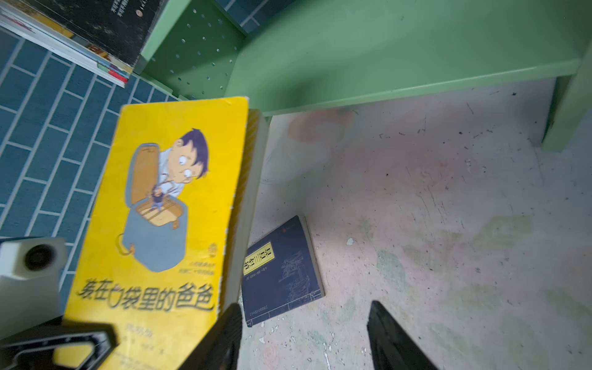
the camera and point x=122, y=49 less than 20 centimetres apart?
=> No.
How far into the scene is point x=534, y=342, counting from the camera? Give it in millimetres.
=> I'd estimate 179 millimetres.
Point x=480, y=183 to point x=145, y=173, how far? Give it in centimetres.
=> Best guess: 34.0 centimetres.
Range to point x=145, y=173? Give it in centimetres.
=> I'd say 18.2 centimetres.
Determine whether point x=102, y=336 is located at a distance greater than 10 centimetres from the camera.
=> Yes.
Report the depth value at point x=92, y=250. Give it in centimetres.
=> That's 17.8 centimetres.
